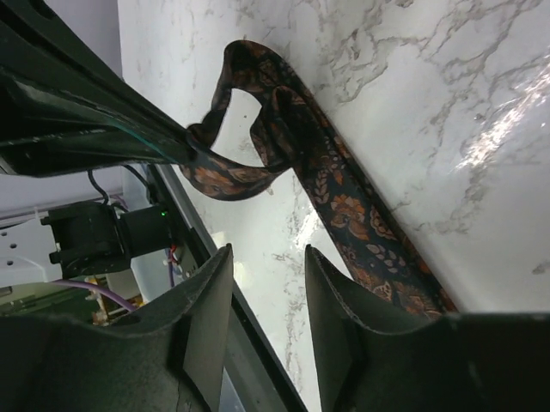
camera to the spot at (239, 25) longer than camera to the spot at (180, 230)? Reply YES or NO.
NO
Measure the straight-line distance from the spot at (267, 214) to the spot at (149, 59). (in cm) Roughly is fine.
28 cm
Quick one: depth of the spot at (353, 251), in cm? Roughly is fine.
17 cm
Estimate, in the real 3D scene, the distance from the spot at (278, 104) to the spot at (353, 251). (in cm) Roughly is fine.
9 cm
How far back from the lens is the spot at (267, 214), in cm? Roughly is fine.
26 cm
